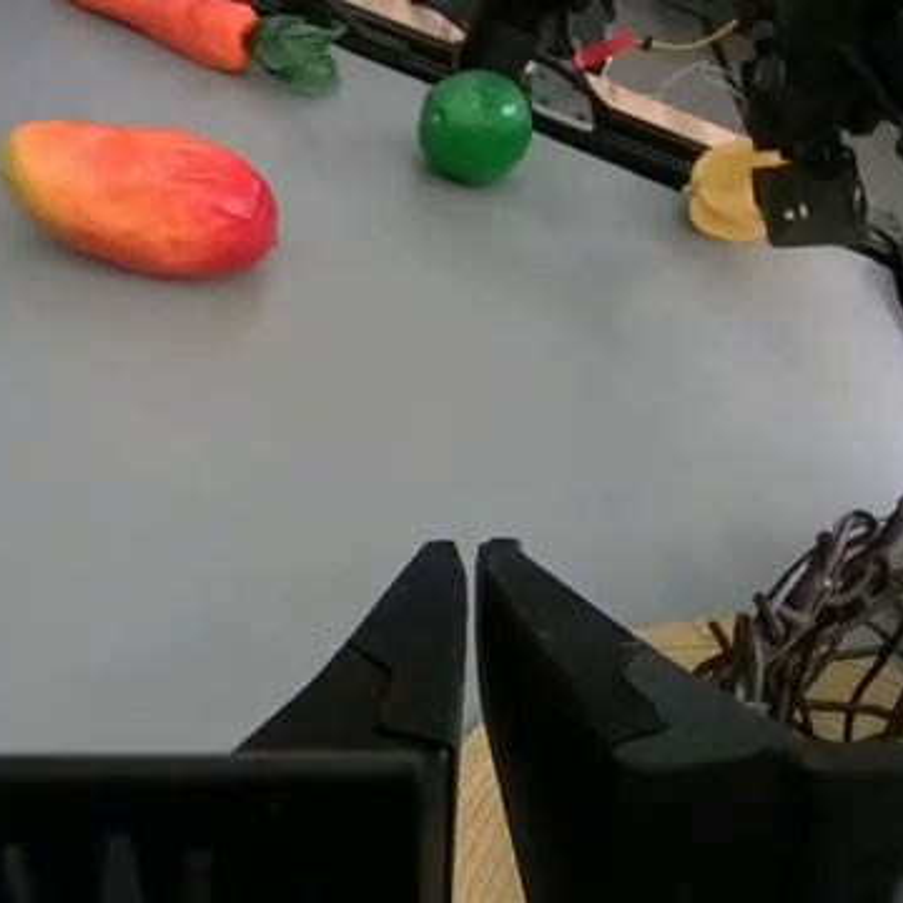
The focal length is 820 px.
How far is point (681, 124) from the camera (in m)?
0.697
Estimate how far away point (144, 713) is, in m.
0.244
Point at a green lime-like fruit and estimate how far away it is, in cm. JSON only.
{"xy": [475, 126], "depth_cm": 48.1}
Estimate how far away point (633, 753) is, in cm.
5.9
